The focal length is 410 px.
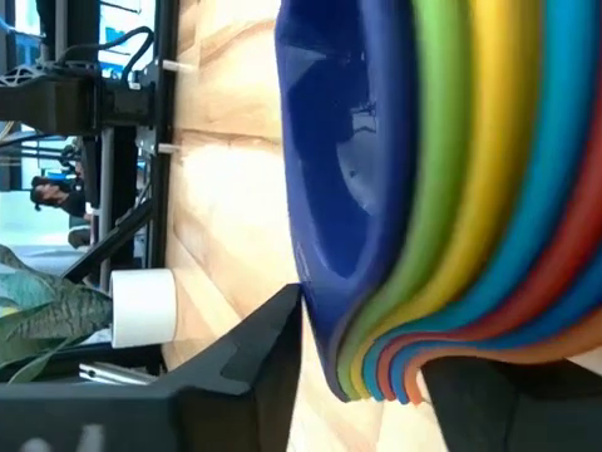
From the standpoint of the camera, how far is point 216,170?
0.388 metres

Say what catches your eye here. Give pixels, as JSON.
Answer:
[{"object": "stacked flat handles", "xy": [383, 374]}]

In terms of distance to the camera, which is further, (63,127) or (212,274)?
(63,127)

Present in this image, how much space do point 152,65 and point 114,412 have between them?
1.996 feet

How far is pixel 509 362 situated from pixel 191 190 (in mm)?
446

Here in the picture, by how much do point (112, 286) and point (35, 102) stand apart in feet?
0.771

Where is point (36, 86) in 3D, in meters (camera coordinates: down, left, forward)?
(-0.162, 0.305, 0.483)

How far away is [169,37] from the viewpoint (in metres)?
0.553

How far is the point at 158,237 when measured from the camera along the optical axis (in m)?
0.599

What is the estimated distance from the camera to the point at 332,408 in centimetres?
20.6

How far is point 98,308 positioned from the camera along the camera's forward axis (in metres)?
0.505

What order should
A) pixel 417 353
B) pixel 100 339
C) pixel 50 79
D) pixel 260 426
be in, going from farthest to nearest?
1. pixel 100 339
2. pixel 50 79
3. pixel 417 353
4. pixel 260 426

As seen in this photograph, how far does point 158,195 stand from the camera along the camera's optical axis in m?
0.588

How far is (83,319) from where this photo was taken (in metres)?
0.491

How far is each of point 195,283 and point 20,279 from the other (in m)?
0.212

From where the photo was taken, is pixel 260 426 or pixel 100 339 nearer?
pixel 260 426

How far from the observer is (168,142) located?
569mm

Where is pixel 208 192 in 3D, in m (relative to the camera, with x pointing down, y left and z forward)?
(-0.033, 0.092, 0.413)
